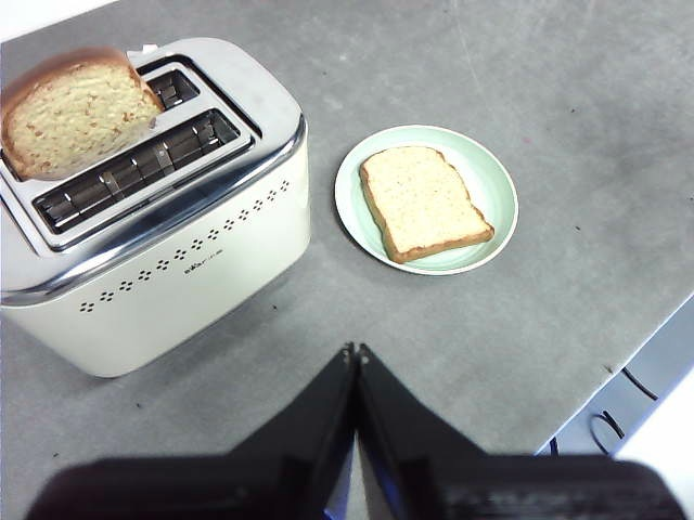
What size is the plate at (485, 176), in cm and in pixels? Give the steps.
Actual size: about 20.6 cm
Edge pixels: (335, 199), (516, 199)
Size in pixels = 516 - 335 = 181 px
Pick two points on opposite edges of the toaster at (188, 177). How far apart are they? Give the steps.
Actual size: about 24.0 cm
Edge pixels: (11, 319), (290, 97)
Size in pixels = sqrt((290 - 11)^2 + (319 - 97)^2) = 357 px
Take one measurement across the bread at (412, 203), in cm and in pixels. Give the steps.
Actual size: about 11.2 cm
Edge pixels: (374, 219), (463, 184)
Size in pixels = sqrt((463 - 374)^2 + (219 - 184)^2) = 96 px
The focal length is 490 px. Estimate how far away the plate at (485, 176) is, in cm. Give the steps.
Distance = focal length * actual size / size in pixels = 490 * 20.6 / 181 = 55.8 cm
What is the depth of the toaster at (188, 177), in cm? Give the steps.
Distance = focal length * actual size / size in pixels = 490 * 24.0 / 357 = 32.9 cm
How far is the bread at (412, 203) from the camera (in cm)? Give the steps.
Distance = focal length * actual size / size in pixels = 490 * 11.2 / 96 = 57.2 cm
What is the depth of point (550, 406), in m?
0.457
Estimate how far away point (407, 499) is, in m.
0.068
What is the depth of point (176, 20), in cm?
70.0
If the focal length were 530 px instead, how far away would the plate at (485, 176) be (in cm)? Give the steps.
Distance = focal length * actual size / size in pixels = 530 * 20.6 / 181 = 60.3 cm
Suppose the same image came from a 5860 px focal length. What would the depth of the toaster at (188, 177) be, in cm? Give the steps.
Distance = focal length * actual size / size in pixels = 5860 * 24.0 / 357 = 393.9 cm
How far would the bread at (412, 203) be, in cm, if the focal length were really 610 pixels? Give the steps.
Distance = focal length * actual size / size in pixels = 610 * 11.2 / 96 = 71.2 cm
